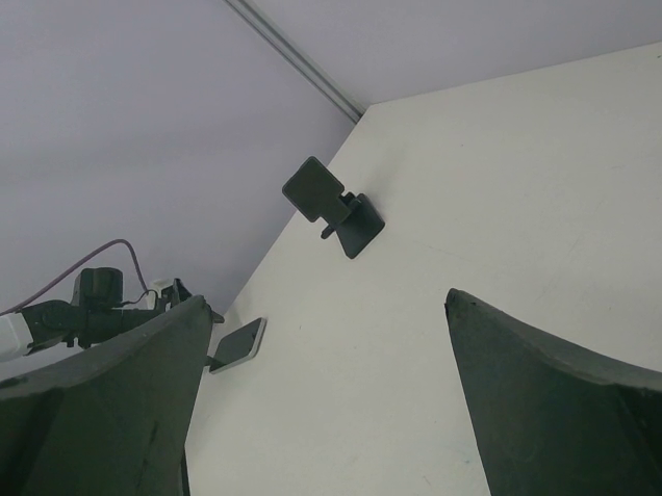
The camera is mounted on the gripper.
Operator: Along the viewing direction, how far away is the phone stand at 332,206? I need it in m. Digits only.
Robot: 0.549
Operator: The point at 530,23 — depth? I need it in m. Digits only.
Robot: 0.441
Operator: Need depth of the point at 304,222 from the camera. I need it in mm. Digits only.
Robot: 781
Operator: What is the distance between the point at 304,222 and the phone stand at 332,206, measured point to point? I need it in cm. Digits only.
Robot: 23.8
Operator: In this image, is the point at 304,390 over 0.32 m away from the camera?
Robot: Yes
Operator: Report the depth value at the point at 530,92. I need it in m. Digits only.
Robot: 0.474
